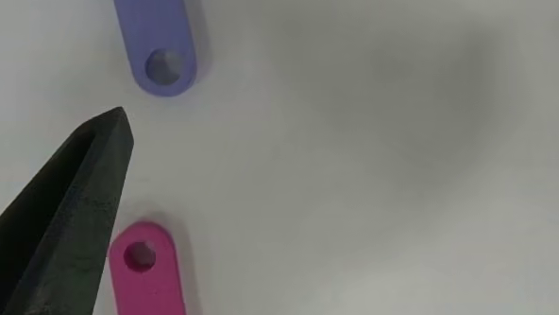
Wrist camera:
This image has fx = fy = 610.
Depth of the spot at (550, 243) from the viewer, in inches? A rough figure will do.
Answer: Approximately 7in
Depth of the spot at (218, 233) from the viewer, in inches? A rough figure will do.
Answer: Approximately 7in
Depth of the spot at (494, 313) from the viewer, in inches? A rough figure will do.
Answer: Approximately 7in
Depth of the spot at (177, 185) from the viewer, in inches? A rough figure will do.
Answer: Approximately 7in
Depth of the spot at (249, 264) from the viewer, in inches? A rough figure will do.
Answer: Approximately 7in
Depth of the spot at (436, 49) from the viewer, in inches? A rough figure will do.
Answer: Approximately 7in
